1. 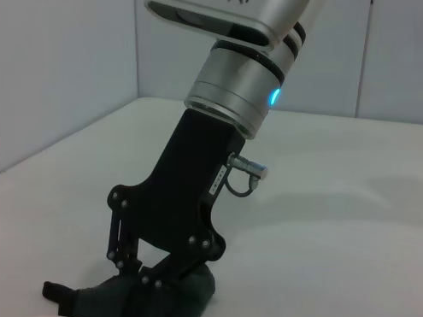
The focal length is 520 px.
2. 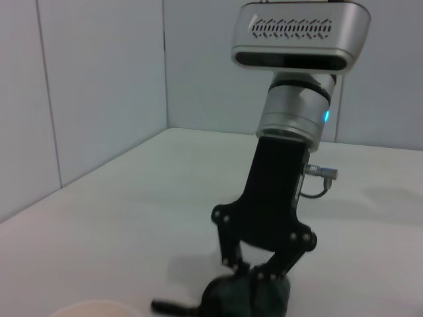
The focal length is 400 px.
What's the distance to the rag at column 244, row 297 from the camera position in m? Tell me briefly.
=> About 0.325 m.
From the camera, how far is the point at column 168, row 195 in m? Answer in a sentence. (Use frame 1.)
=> The point at column 168, row 195 sits about 0.336 m away.
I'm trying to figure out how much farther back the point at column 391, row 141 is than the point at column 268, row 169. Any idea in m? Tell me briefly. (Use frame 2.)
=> About 0.500 m further away.
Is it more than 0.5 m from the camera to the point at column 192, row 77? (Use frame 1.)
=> yep
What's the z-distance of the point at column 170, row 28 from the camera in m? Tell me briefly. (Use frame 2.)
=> Estimated at 0.880 m.
